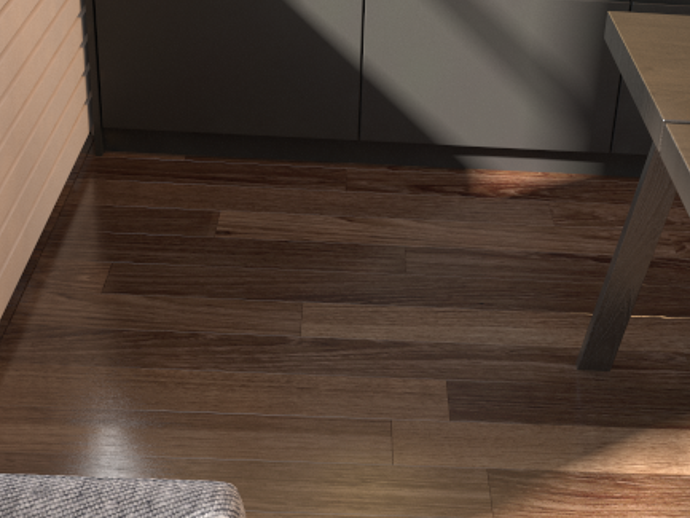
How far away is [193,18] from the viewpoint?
345cm

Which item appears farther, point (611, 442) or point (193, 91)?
point (193, 91)

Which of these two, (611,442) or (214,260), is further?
(214,260)

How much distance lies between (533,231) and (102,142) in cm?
110

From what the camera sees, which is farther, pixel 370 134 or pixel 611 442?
pixel 370 134

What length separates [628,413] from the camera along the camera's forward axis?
255cm

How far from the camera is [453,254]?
3.15 meters

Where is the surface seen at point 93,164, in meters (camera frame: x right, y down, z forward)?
(-0.61, -0.22, 3.54)

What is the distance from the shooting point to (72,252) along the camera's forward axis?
3.09 meters

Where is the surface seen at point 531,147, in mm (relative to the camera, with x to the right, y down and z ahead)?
(466, -275, 3563)

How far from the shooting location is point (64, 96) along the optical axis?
327 centimetres

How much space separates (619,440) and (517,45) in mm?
1295

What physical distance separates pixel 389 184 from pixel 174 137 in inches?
21.7

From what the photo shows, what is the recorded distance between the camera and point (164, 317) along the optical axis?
9.28ft

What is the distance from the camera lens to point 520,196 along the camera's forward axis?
3.47m

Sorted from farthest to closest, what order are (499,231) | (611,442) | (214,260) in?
(499,231) > (214,260) > (611,442)

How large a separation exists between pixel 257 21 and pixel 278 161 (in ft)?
1.17

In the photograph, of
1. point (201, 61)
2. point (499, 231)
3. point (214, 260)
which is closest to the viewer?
point (214, 260)

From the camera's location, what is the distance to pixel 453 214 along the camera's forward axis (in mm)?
3360

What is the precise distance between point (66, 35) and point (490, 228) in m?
1.05

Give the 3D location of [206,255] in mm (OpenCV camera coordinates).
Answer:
(-297, -4, 3097)

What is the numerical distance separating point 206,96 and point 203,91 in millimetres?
13

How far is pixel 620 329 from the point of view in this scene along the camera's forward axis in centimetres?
264
